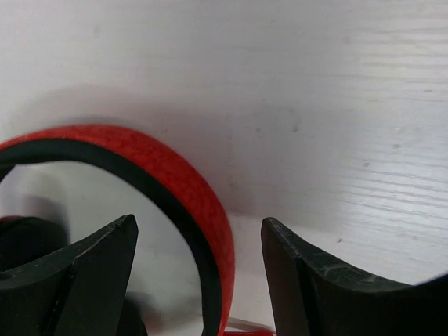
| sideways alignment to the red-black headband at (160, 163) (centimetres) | left by 1.7 |
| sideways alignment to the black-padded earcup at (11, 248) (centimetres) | left by 10.7 |
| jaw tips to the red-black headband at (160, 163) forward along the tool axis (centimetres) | 1.8 |
